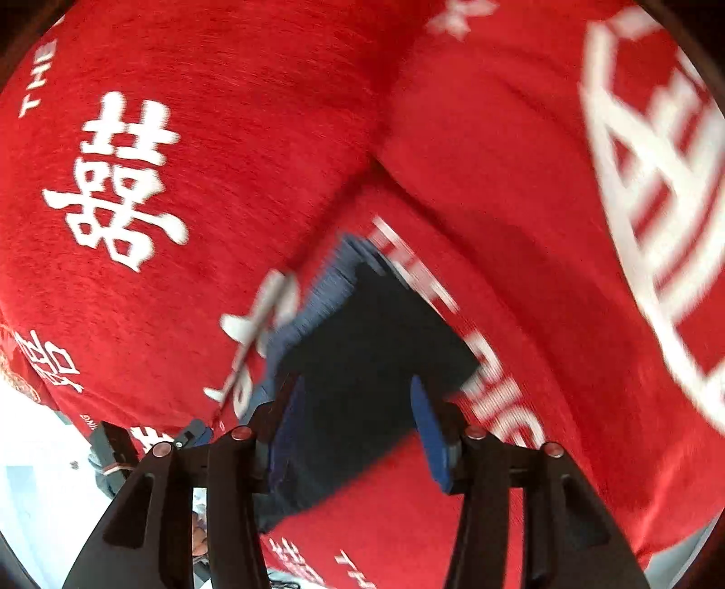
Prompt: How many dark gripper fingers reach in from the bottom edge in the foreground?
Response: Two gripper fingers reach in from the bottom edge.

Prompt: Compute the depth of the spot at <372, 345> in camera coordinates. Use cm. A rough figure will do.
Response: Roughly 22 centimeters.

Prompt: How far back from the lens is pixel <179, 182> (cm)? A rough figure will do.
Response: Around 22 centimeters.

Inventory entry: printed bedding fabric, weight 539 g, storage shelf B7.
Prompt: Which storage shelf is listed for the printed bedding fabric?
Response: Shelf B7

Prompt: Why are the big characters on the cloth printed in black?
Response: They're white, not black.

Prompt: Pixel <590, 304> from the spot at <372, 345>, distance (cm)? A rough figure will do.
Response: Just about 16 centimeters.

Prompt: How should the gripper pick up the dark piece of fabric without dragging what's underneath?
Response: Pinch just a fold of the dark fabric and lift it gently straight up.

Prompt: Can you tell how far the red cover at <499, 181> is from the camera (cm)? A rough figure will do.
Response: 15 centimeters, roughly.

